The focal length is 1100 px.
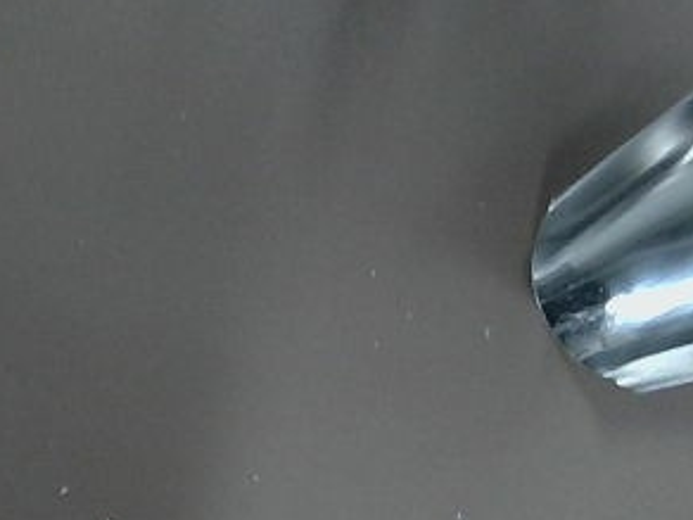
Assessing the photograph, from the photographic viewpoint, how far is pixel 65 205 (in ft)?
1.23

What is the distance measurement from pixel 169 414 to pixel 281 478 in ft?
0.14

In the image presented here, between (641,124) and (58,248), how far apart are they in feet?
0.67

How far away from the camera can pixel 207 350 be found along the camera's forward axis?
37.3 cm

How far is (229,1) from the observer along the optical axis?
383 millimetres

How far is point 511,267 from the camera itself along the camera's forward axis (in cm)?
37.8

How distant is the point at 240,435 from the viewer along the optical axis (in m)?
0.37

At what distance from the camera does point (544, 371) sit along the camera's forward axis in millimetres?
376

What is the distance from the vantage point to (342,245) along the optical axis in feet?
1.24

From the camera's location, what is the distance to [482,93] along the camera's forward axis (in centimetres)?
38.3

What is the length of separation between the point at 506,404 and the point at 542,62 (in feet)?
0.39

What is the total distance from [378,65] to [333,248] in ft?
0.21

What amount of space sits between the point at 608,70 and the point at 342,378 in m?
0.14

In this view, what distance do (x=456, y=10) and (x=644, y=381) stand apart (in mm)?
141

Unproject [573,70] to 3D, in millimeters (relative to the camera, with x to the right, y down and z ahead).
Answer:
(78, -65, 384)

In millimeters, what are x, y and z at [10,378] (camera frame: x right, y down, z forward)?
(-114, 40, 371)

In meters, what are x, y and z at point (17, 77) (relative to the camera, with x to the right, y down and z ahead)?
(-0.111, -0.061, 0.379)

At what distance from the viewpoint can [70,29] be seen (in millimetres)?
381
